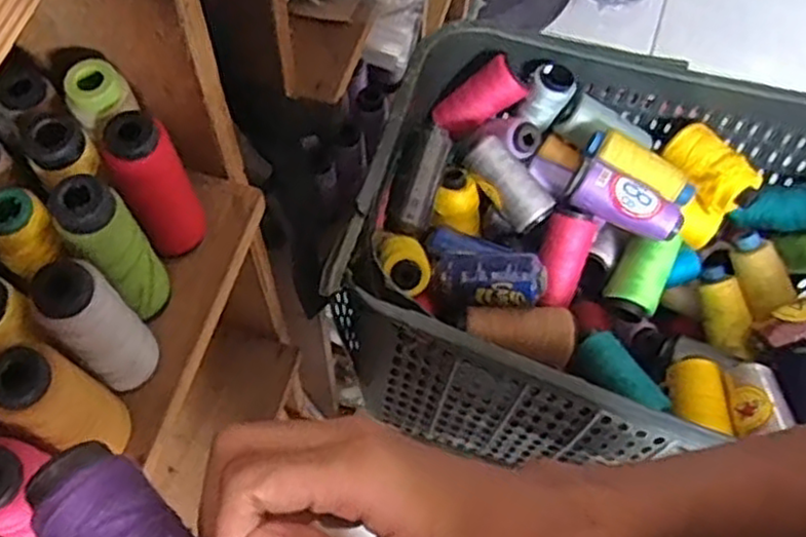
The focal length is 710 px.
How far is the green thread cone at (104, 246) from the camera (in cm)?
41.9
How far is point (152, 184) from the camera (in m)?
0.418
